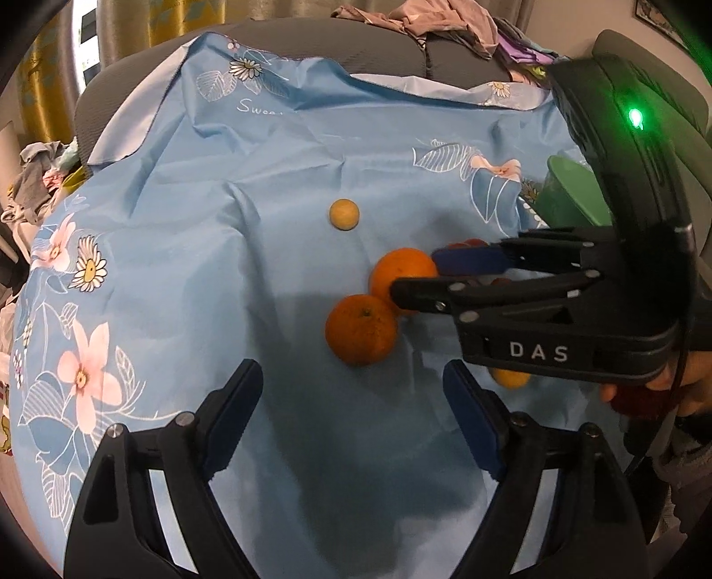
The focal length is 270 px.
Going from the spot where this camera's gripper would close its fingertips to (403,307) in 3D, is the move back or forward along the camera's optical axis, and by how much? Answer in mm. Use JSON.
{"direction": "forward", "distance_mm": 22}

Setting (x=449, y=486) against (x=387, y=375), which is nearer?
(x=449, y=486)

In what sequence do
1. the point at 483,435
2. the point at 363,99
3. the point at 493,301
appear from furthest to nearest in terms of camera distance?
the point at 363,99 > the point at 493,301 > the point at 483,435

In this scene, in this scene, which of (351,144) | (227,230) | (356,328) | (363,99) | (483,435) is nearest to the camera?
(483,435)

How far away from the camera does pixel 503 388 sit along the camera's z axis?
6.06 inches

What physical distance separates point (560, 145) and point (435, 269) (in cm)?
71.6

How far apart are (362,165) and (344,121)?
0.188 metres

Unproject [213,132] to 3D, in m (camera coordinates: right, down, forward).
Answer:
(-0.208, -0.231, 0.306)

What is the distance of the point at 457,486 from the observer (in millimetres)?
117

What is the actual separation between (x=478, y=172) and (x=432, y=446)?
0.931 feet

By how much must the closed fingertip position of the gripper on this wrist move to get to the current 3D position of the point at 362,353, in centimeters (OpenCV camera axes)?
(0.3, -0.2, 1.3)

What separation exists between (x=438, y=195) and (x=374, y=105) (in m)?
0.320

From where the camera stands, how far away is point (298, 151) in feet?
0.833

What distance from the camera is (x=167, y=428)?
0.201 ft

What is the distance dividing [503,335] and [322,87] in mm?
505

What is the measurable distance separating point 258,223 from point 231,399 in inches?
7.00

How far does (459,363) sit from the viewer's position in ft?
0.349

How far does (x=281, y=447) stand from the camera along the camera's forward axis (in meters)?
0.126

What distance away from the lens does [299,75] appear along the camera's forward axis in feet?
1.148

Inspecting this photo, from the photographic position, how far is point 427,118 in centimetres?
42.0

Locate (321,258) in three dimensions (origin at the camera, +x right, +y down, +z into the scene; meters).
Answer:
(-0.027, -0.026, 0.210)

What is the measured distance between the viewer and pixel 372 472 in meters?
0.124

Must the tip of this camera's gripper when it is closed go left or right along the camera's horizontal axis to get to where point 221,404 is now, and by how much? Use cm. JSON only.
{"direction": "left", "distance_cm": 4.5}

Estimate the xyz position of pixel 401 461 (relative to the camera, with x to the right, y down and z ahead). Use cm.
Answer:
(2.5, 9.4, 12.9)

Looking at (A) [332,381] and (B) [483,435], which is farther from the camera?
(A) [332,381]

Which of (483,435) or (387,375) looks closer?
(483,435)

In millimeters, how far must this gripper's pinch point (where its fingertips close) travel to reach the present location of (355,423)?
41
